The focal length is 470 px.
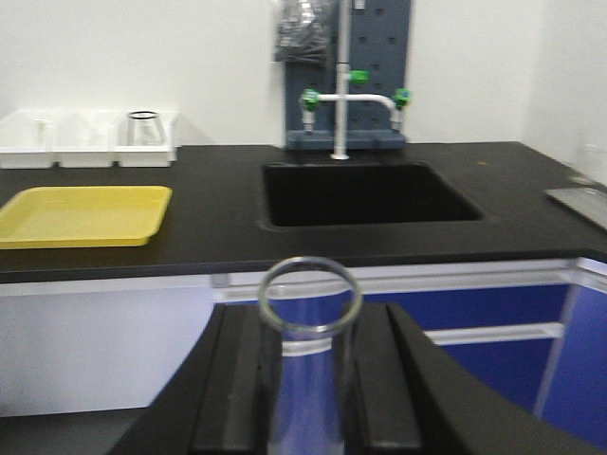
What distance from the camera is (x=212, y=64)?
56.55 inches

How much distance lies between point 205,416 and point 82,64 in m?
1.527

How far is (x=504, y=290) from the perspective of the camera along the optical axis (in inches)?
40.48

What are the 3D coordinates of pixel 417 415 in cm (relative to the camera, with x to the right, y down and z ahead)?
(2.0, 3.5, 8.2)

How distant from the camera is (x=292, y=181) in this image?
1388 millimetres

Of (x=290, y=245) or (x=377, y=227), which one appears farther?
(x=377, y=227)

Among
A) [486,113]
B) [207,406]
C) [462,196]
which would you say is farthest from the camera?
[486,113]

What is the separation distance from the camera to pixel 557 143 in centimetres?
147.1

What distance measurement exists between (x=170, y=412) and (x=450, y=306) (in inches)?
40.25

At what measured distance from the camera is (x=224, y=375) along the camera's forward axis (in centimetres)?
9.1

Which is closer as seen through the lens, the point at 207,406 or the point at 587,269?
the point at 207,406

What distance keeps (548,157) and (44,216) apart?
143.0 centimetres

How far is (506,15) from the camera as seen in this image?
148.9 centimetres

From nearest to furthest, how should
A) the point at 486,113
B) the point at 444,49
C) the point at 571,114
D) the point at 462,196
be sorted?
the point at 462,196, the point at 571,114, the point at 444,49, the point at 486,113

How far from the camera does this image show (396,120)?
1276 millimetres

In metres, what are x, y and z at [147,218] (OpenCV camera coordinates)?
(-0.337, 0.013, 1.029)

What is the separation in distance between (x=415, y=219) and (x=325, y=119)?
429 millimetres

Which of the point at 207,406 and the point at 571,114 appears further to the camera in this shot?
the point at 571,114

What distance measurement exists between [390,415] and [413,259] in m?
0.878

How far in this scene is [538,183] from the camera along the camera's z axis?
129.3cm

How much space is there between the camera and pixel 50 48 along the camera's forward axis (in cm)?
136.3

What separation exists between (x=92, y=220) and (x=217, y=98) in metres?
0.625

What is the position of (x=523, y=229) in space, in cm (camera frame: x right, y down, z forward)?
(48.6, 3.8, 103.9)
